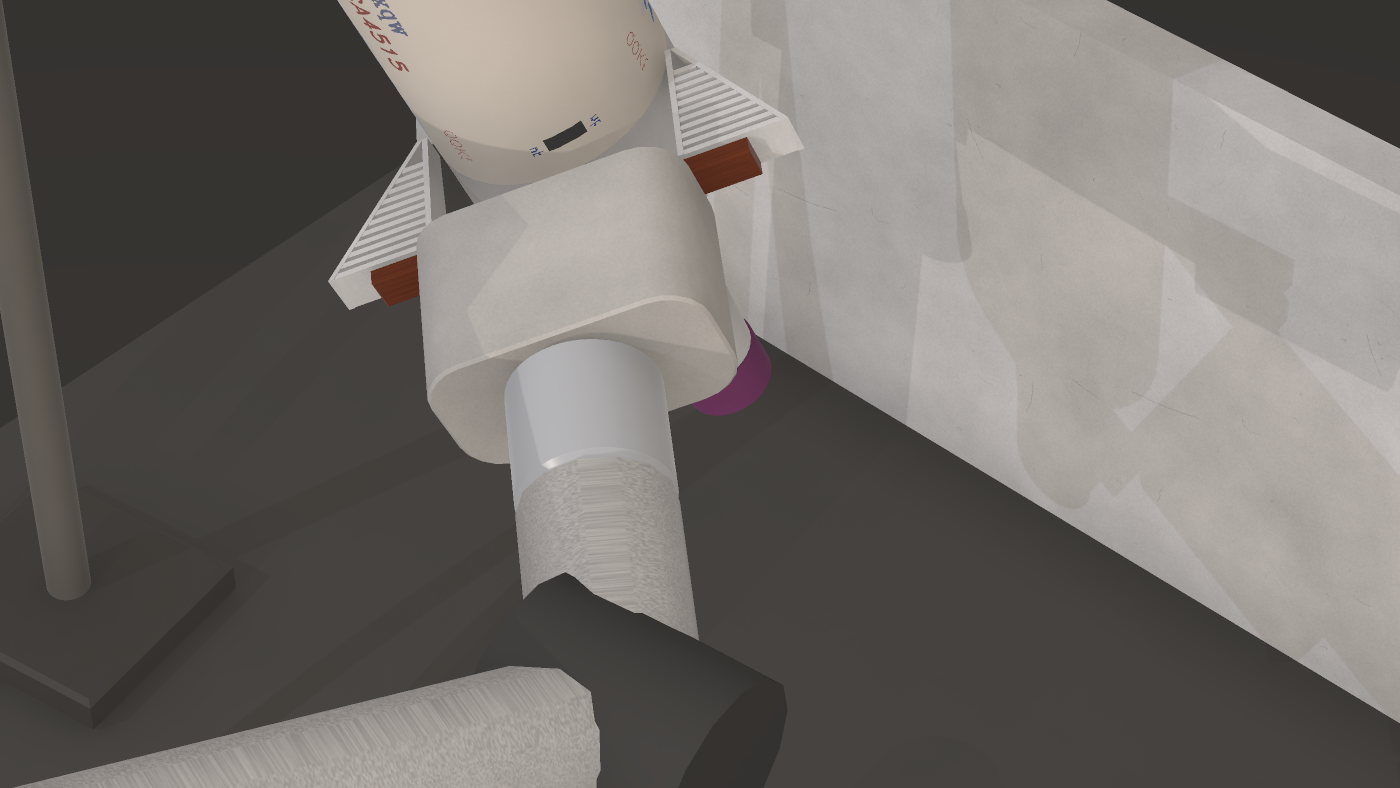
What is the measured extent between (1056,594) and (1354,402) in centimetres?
15.6

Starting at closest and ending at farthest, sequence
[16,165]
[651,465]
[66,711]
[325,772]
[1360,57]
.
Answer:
[325,772] → [651,465] → [16,165] → [66,711] → [1360,57]

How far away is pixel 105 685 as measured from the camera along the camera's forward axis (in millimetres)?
1109

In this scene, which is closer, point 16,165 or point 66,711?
point 16,165

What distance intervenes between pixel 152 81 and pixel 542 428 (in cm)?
166.4

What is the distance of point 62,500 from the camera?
1.104 metres

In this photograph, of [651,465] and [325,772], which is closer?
[325,772]

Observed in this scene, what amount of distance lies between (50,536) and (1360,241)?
1.500ft

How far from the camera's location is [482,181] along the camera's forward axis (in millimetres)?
934

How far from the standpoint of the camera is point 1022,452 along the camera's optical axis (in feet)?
3.921

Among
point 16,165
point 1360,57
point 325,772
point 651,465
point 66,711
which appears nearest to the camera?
point 325,772

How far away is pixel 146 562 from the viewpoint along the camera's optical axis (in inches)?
45.33

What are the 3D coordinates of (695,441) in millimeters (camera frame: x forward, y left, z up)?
(1225, 2, -18)

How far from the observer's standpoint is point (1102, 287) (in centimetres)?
111.8

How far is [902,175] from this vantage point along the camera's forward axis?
1159mm

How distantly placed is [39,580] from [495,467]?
0.581 ft

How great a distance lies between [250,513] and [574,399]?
1.236 feet

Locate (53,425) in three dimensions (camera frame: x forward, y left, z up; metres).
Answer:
(1.080, 0.218, -0.011)

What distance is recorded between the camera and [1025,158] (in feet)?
3.642

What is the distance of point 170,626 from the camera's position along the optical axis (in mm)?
1131

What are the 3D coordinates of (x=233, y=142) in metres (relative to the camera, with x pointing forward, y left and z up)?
(2.392, 0.348, 0.188)

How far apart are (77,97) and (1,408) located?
1.117 ft
